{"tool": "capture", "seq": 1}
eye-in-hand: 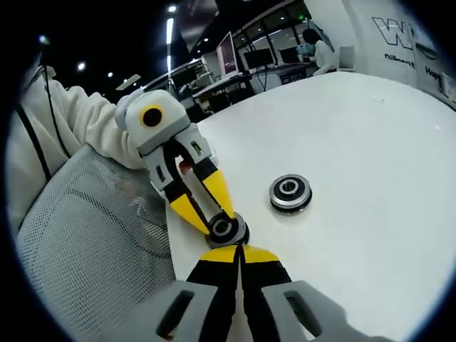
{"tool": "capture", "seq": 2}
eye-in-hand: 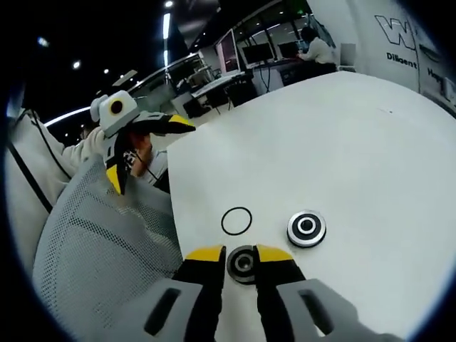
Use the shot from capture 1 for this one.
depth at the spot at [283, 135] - 10 in
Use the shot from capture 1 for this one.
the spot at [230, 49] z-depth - 22 in
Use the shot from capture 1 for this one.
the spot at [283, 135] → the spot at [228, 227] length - 8 in
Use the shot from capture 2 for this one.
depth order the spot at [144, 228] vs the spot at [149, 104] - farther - the spot at [149, 104]
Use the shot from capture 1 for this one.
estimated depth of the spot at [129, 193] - 8 in
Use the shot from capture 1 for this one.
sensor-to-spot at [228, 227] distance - 5 in
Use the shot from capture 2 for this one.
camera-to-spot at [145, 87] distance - 152 in
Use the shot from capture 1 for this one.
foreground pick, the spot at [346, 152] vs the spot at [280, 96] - the spot at [346, 152]
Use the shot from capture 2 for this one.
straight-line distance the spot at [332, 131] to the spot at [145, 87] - 224 in
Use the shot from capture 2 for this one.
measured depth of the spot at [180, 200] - 11 in
